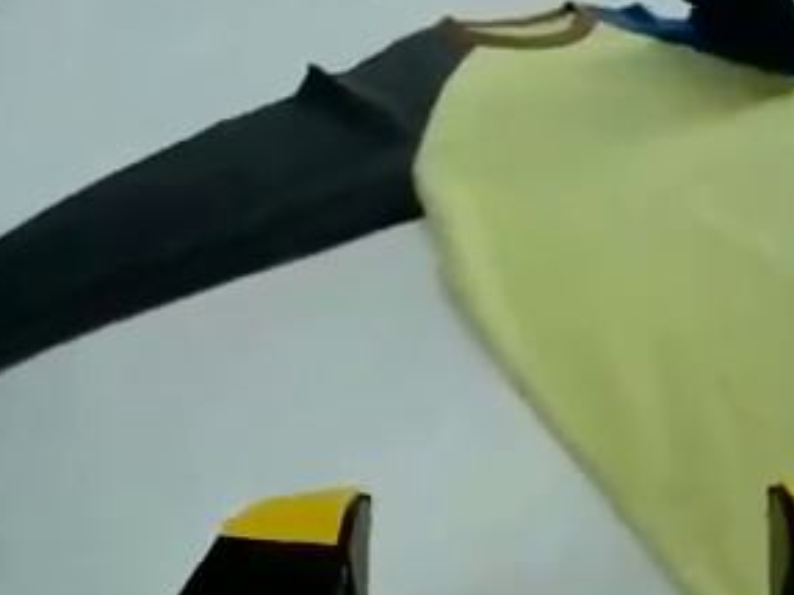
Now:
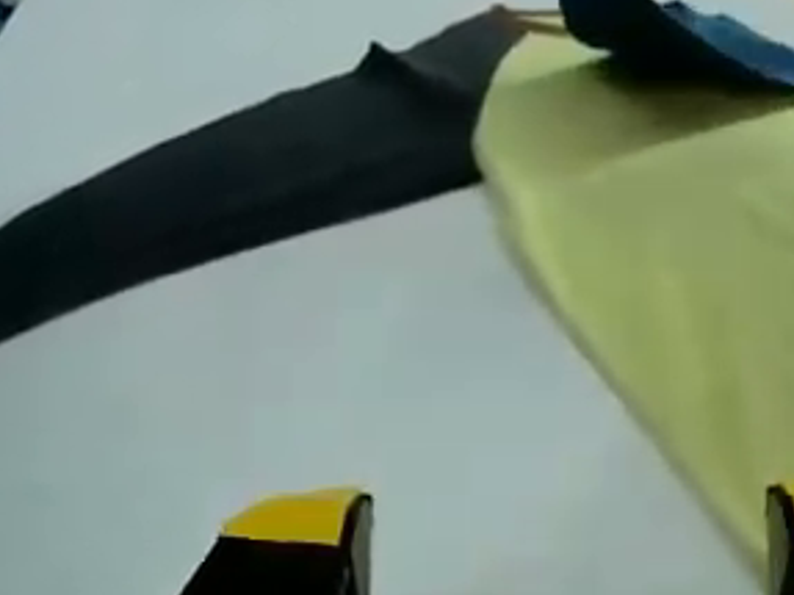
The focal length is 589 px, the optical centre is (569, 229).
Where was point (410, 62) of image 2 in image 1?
[349, 85]
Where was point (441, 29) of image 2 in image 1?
[385, 46]
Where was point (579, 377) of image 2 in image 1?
[526, 426]
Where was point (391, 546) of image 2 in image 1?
out of view
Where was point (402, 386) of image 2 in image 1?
[340, 441]
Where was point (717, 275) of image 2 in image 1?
[676, 305]
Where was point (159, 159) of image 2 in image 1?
[99, 198]
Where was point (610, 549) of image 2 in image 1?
out of view
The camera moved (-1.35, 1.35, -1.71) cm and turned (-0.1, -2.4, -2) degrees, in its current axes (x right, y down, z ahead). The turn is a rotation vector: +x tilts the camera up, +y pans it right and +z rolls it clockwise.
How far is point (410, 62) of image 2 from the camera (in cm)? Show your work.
In image 1: (349, 85)
Lens distortion: too large to triangulate
Depth by eye ≈ 37.2 cm
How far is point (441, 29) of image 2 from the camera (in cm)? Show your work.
In image 1: (385, 46)
Lens distortion: too large to triangulate
Depth by eye ≈ 43.1 cm
